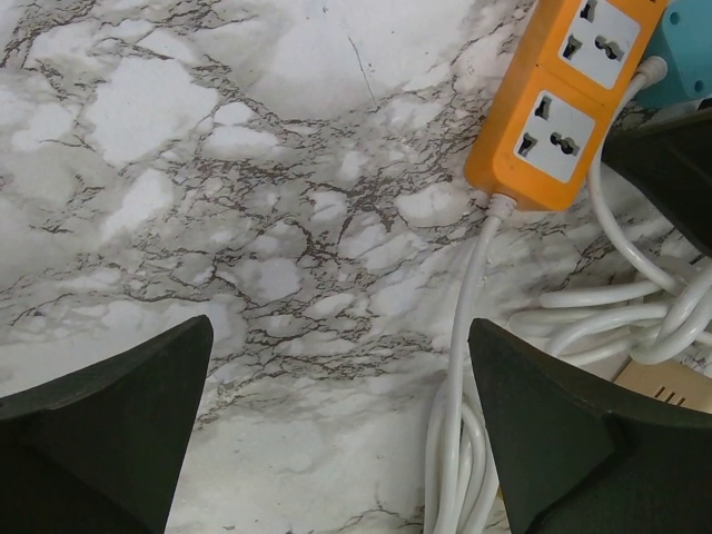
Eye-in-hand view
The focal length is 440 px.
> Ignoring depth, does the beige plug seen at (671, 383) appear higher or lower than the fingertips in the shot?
In the shot, the beige plug seen at (671, 383) appears lower than the fingertips.
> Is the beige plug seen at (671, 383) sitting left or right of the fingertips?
The answer is right.
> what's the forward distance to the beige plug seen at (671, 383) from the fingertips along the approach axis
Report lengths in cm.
3.0 cm.
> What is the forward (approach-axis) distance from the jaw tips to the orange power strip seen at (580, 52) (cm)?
Roughly 12.8 cm.
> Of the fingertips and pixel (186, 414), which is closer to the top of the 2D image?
The fingertips are closer to the top edge than pixel (186, 414).
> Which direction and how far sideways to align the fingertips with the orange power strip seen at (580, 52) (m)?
0.111 m to the right.
